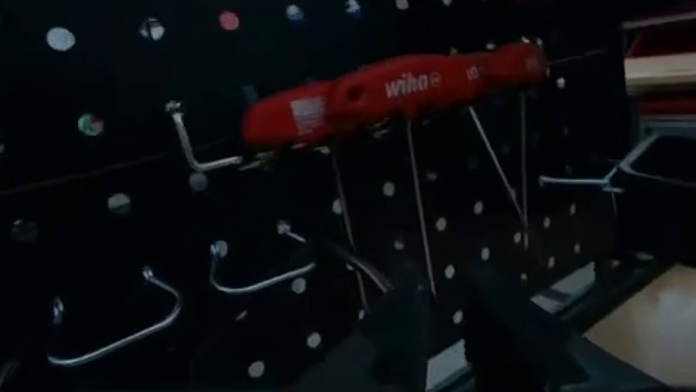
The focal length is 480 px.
Which of the spot at pixel [406, 248] and the empty hooks located at [109, 336] is at the front, depth-wise?
Answer:
the empty hooks located at [109, 336]
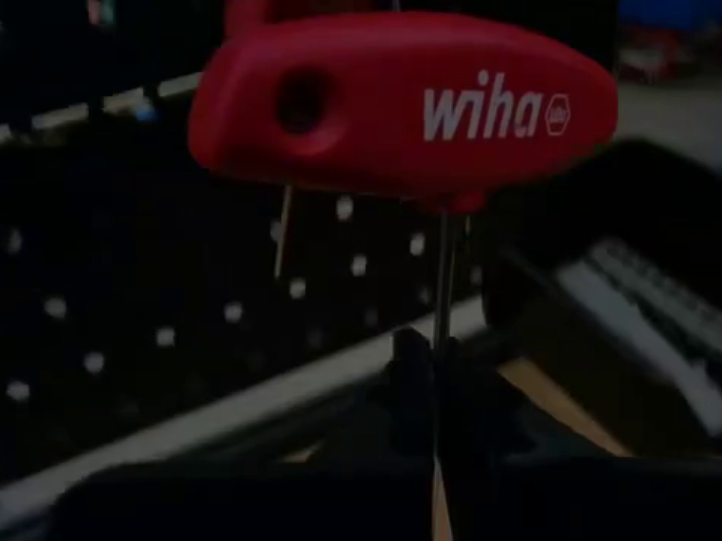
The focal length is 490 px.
Which of the spot at pixel [303, 142] and the small black bin located at [679, 301] is at the front, depth-wise?
Answer:
the spot at pixel [303, 142]
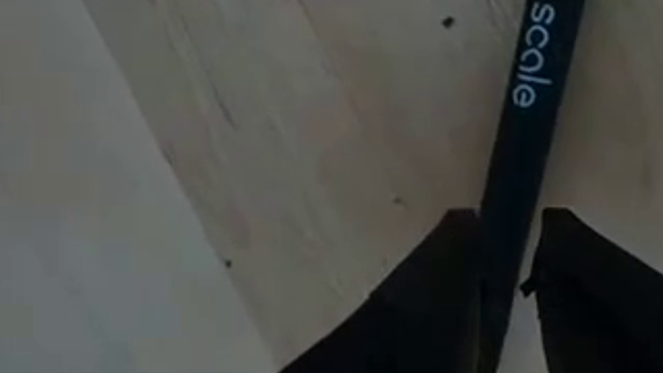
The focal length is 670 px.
Which of the spot at pixel [469, 287] and the spot at pixel [620, 125] is at the front, depth-wise?
Answer:
the spot at pixel [469, 287]
